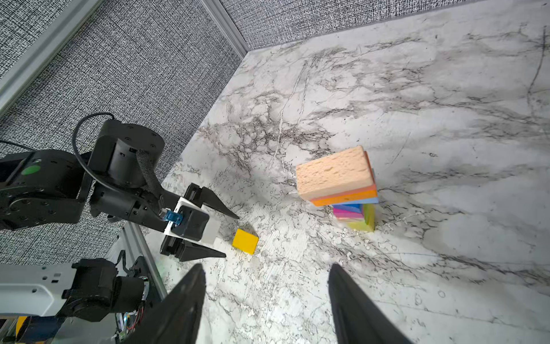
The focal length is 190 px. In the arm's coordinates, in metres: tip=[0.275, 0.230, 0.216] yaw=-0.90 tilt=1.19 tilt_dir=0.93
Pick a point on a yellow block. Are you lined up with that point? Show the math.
Yellow block: at (245, 241)
Spot straight below the gripper: (355, 300)
Gap right in the image ≈ -0.161 m
Gap up in the image ≈ 0.088 m
Image right, in the arm's axes = (cos(yaw), sin(yaw)) = (cos(-0.90), sin(-0.90)) = (0.622, -0.783)
Image up, in the arm's axes = (-sin(yaw), cos(yaw)) = (0.783, 0.622)
Move = gap right × image right + gap up × image up = -0.161 × (0.622, -0.783) + 0.088 × (0.783, 0.622) = (-0.031, 0.181) m
Target = tip + move = (0.275, 0.230) + (-0.031, 0.181) = (0.244, 0.411) m
Length of the move = √((-0.031)² + 0.181²) = 0.184 m
Lined up (within 0.02 m)? 0.184 ≥ 0.02, so no
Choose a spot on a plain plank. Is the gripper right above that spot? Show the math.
Plain plank: at (333, 173)
Spot straight below the gripper: (355, 300)
Gap right in the image ≈ 0.034 m (as if seen from straight overhead; perspective puts the point's pixel left of the landing spot)
Gap up in the image ≈ 0.074 m
Image right, in the arm's axes = (cos(yaw), sin(yaw)) = (cos(-0.90), sin(-0.90)) = (0.622, -0.783)
Image up, in the arm's axes = (-sin(yaw), cos(yaw)) = (0.783, 0.622)
Move = gap right × image right + gap up × image up = 0.034 × (0.622, -0.783) + 0.074 × (0.783, 0.622) = (0.079, 0.019) m
Target = tip + move = (0.275, 0.230) + (0.079, 0.019) = (0.354, 0.249) m
Length of the move = √(0.079² + 0.019²) = 0.081 m
Lined up (within 0.02 m)? 0.081 ≥ 0.02, so no
